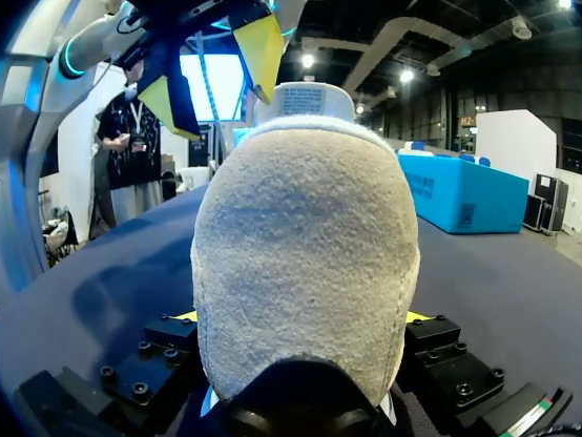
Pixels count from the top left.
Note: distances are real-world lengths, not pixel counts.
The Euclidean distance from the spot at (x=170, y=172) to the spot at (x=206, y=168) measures 1.06 m.
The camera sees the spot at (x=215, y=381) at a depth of 0.05 m.
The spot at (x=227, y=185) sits 0.06 m from the camera.
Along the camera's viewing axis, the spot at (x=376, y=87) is 5.90 m out.
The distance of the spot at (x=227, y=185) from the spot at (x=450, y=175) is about 0.42 m.
